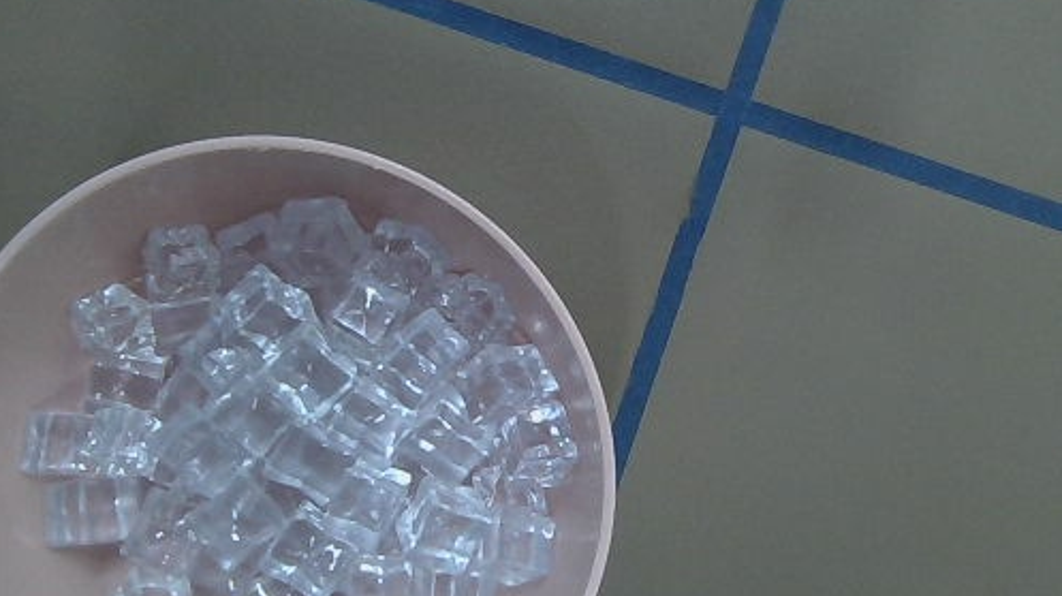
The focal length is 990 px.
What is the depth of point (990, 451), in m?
0.387
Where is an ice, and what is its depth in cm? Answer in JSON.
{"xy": [90, 513], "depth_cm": 33.2}
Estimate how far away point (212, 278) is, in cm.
33.2
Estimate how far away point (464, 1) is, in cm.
37.1
